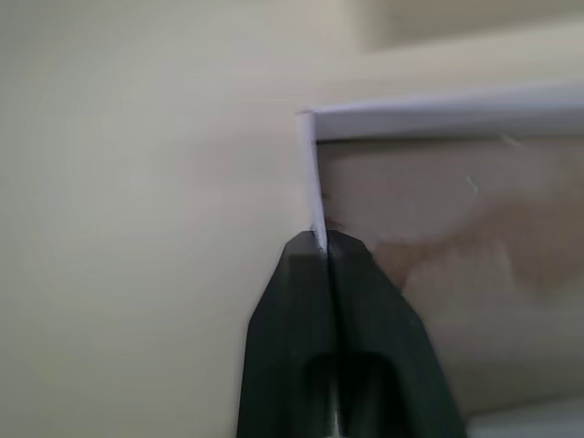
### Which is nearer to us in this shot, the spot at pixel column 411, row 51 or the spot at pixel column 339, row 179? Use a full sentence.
Between the spot at pixel column 411, row 51 and the spot at pixel column 339, row 179, the one closer to the camera is the spot at pixel column 339, row 179.

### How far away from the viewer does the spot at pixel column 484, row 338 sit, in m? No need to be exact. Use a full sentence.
Looking through the camera, the spot at pixel column 484, row 338 is about 0.11 m away.

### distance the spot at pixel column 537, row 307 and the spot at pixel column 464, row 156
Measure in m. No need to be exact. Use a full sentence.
The actual distance between the spot at pixel column 537, row 307 and the spot at pixel column 464, row 156 is close to 0.05 m.

